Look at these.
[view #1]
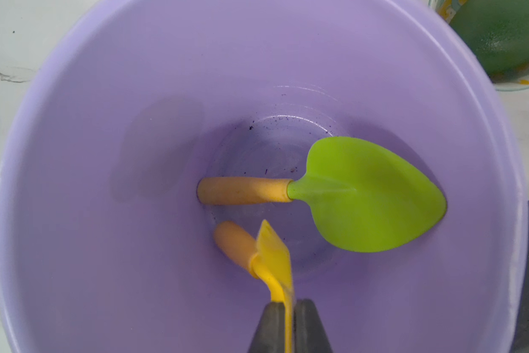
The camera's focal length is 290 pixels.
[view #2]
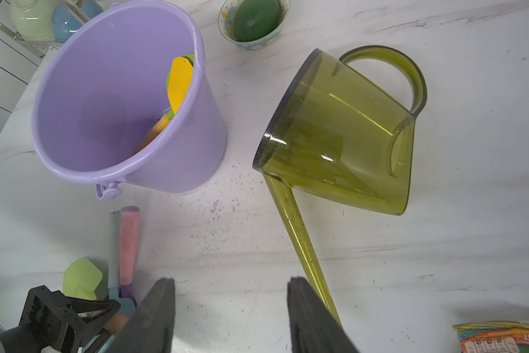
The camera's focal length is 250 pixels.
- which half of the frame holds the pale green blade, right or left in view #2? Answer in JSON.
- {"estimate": "left"}
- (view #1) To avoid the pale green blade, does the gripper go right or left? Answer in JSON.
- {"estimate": "left"}
